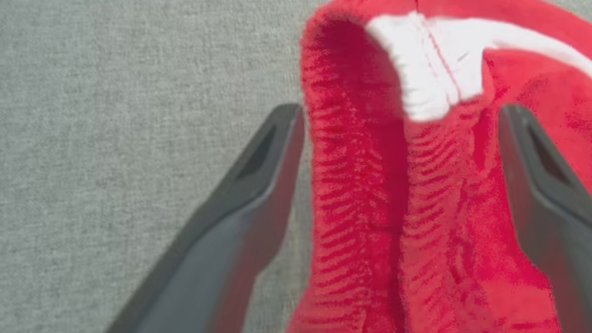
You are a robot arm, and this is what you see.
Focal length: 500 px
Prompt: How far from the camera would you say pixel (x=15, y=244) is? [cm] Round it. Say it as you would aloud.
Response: seventeen centimetres

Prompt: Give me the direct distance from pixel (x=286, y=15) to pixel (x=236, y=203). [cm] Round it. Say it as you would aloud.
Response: fifteen centimetres

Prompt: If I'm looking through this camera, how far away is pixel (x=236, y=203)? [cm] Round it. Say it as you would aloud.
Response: eight centimetres

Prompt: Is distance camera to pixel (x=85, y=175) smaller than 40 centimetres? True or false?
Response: true

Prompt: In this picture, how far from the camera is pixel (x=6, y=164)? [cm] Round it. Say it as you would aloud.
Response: eighteen centimetres

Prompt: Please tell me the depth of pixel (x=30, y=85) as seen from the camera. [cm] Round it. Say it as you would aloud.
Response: twenty centimetres

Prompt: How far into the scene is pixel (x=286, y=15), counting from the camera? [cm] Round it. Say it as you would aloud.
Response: twenty-one centimetres

